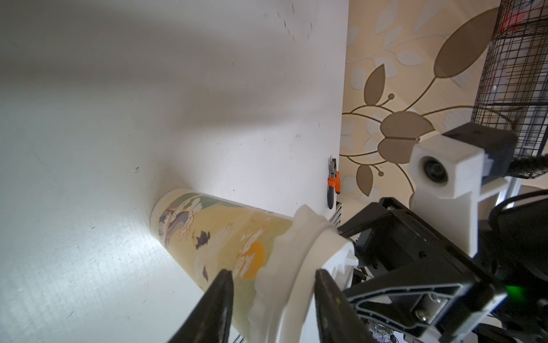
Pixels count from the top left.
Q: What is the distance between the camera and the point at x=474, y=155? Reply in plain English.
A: Measured from the camera, the point at x=474, y=155 is 119 mm away.
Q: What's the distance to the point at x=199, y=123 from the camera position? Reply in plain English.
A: The distance between the camera and the point at x=199, y=123 comes out to 219 mm.
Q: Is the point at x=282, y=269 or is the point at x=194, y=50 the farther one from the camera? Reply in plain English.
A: Of the pair the point at x=282, y=269 and the point at x=194, y=50, the one farther out is the point at x=194, y=50.
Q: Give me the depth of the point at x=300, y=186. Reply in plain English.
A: The point at x=300, y=186 lies at roughly 444 mm from the camera.
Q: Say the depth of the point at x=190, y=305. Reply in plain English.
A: Looking through the camera, the point at x=190, y=305 is about 250 mm away.
